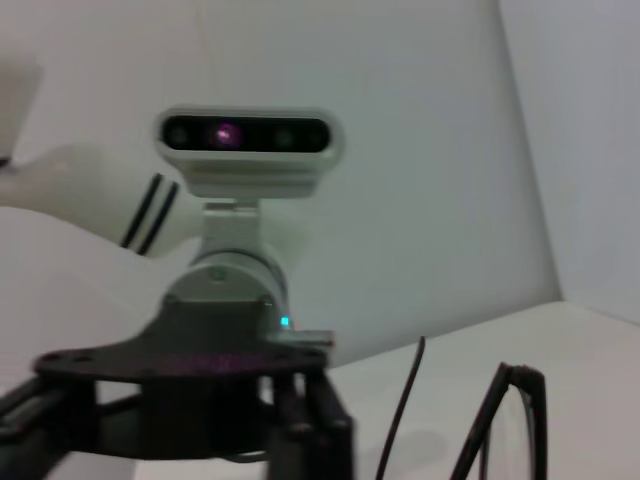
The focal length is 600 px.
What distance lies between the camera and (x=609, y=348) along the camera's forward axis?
2.193 feet

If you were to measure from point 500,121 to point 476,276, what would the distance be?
0.701 feet

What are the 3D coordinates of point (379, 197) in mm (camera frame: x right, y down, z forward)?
(70, -58, 801)

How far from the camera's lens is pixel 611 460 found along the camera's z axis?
46.3cm

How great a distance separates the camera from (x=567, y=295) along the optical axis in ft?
2.842

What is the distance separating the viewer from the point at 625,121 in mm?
653

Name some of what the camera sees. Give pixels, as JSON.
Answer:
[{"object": "black glasses", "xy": [542, 421]}]

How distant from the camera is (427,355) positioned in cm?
77.1

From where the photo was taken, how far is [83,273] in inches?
29.87

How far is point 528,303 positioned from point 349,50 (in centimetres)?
43.3

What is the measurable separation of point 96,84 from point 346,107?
0.987 feet

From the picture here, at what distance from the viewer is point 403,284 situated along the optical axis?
82.8cm

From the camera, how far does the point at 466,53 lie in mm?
792

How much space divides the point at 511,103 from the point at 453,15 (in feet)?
0.457

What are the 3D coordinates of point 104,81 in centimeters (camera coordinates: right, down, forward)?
(-26.1, -18.8, 71.7)
